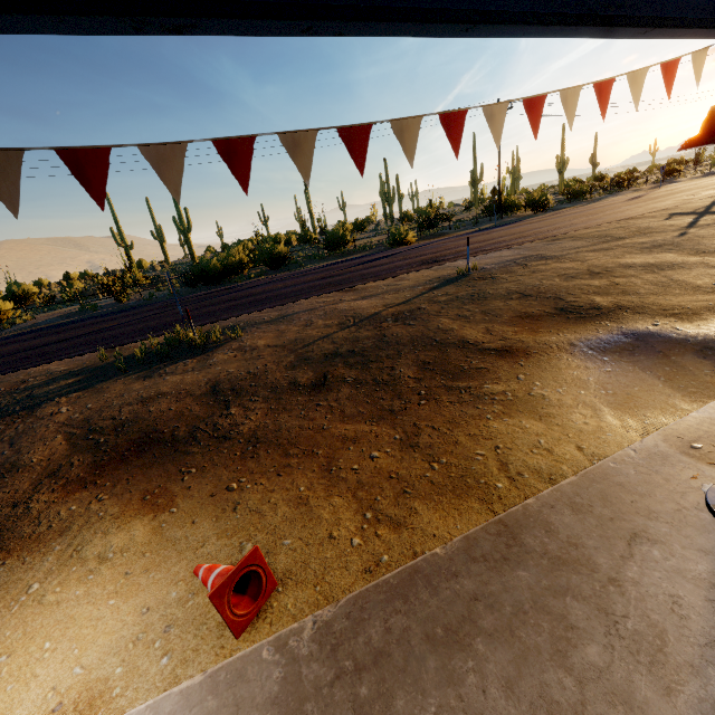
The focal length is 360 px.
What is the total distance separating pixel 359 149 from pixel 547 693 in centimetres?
383

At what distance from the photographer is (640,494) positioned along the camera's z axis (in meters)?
2.82

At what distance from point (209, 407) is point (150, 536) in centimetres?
251

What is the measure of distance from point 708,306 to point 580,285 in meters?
2.40

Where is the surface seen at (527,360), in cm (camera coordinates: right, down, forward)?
(267, 4, 560)

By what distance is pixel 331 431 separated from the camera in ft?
15.2

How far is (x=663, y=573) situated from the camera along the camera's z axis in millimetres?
2246

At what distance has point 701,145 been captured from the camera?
3043 millimetres

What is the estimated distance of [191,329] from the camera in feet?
28.6

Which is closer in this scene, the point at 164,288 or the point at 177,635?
the point at 177,635

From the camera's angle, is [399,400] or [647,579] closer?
[647,579]

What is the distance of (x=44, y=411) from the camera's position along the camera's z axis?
6551mm

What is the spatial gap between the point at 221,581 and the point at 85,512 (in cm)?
243

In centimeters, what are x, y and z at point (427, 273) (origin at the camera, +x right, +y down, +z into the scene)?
(246, -297, 1259)

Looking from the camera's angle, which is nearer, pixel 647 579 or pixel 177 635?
pixel 647 579

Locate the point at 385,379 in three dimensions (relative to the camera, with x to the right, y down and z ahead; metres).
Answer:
(0.45, 0.35, 5.71)

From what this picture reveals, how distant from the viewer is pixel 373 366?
619 centimetres

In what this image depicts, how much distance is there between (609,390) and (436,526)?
3.14m

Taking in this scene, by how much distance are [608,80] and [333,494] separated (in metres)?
5.28

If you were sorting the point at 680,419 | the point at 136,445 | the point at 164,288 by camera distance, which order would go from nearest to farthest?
1. the point at 680,419
2. the point at 136,445
3. the point at 164,288

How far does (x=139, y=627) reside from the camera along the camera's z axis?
2.64 meters

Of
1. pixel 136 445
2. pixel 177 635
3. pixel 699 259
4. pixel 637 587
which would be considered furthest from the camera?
pixel 699 259

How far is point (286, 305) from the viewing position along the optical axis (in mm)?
11453
